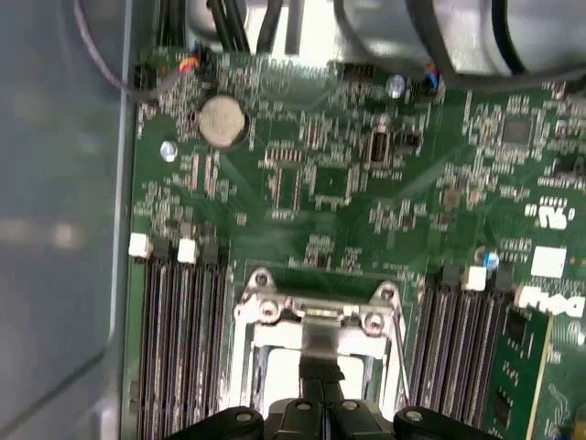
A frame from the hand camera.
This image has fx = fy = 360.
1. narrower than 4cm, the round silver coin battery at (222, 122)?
yes
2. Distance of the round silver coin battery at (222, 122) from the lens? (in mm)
The estimated depth of the round silver coin battery at (222, 122) from the camera is 151mm.
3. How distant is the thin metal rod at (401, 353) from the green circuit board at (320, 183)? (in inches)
The distance from the green circuit board at (320, 183) to the thin metal rod at (401, 353) is 3.3in.
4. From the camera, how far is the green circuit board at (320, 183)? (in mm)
The estimated depth of the green circuit board at (320, 183) from the camera is 157mm.
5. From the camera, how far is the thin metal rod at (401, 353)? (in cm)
Along the camera's viewing axis, the thin metal rod at (401, 353) is 16.1cm out.
